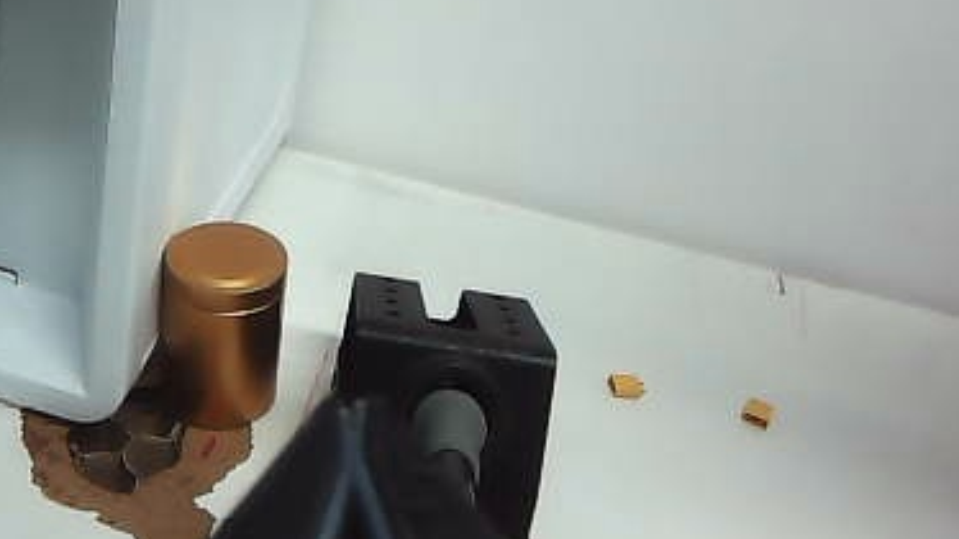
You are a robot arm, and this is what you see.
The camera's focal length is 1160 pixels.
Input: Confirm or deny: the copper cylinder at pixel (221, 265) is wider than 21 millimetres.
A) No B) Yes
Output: B
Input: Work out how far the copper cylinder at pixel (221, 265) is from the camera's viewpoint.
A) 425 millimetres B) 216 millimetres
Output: A
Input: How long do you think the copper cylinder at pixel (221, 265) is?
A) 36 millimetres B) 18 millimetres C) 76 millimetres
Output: C
